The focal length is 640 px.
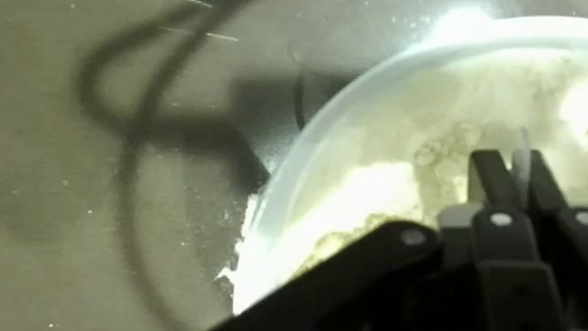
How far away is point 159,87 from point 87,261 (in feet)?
0.24

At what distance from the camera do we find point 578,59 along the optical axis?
167 millimetres

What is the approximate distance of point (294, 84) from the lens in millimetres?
239

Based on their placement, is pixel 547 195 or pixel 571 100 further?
pixel 571 100

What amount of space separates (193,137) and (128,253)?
0.171ft

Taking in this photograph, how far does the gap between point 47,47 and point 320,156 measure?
13.3cm

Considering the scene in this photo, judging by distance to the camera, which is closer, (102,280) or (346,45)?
(346,45)

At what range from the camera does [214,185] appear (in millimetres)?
251

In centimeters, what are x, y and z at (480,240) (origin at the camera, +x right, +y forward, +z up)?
(3.5, 11.7, -1.4)

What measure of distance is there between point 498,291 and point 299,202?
0.304 feet

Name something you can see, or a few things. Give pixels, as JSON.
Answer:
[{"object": "clear spoon", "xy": [522, 156]}]

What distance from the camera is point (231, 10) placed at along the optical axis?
0.24 metres

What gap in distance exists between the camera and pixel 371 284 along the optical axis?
0.11m

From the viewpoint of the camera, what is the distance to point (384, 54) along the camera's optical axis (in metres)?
0.23

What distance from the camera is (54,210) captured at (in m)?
0.26

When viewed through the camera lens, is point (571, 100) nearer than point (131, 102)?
Yes

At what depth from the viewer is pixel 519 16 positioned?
0.22 metres

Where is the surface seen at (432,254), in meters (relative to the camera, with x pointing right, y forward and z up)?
(0.026, 0.117, -0.017)
